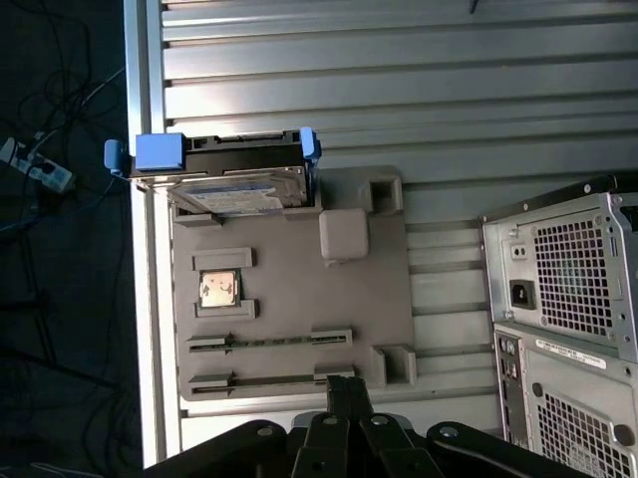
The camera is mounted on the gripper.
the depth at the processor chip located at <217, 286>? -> 35.6cm
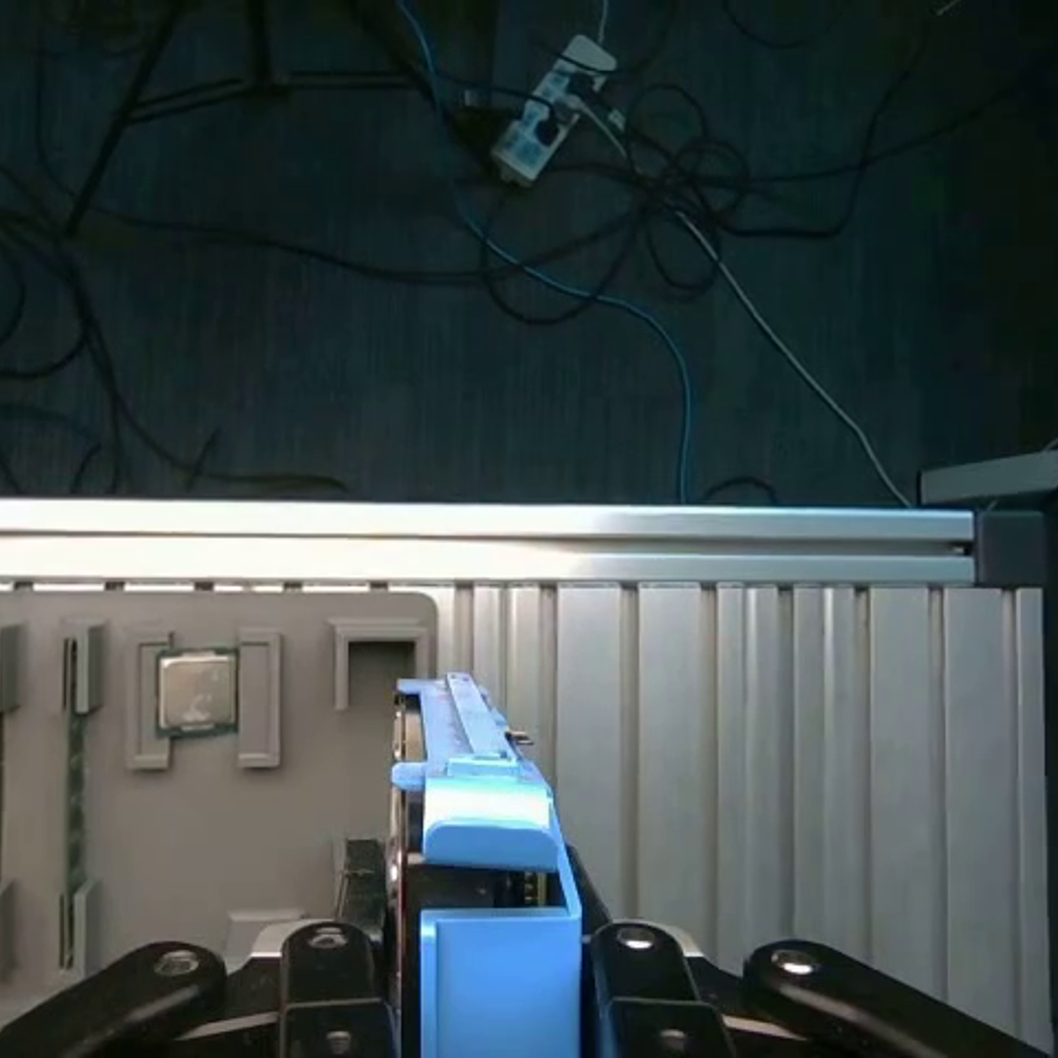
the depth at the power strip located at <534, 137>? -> 126.7cm
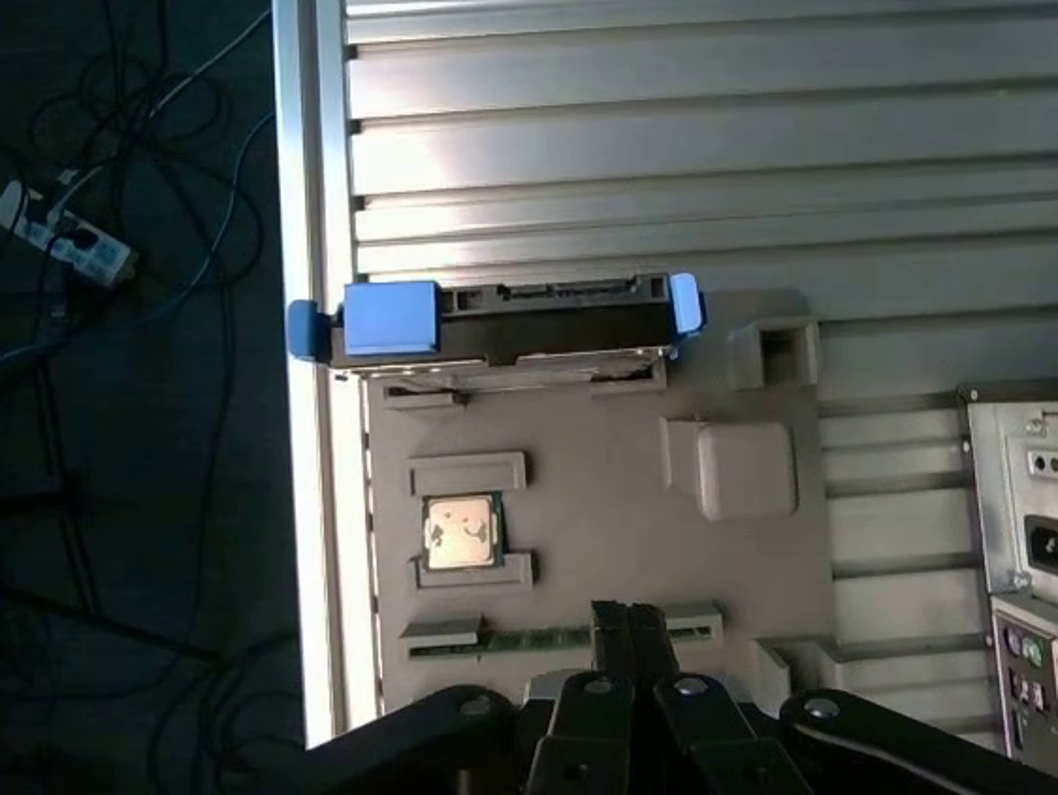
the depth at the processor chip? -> 34.8cm
